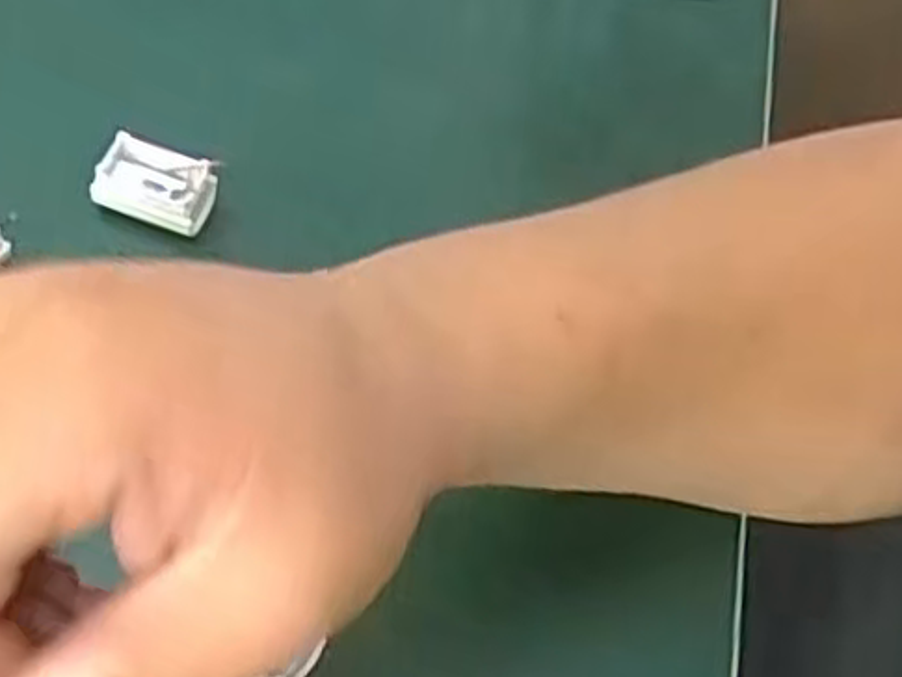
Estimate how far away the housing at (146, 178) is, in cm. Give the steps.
Opposite edges: (95, 166), (214, 206)
Physical span ≈ 3.9 cm
Span in pixels = sqrt((214 - 95)^2 + (206 - 166)^2) = 126 px
Focal length ≈ 1220 px
Depth = focal length * physical span / span in pixels = 1220 * 3.9 / 126 = 37.8 cm
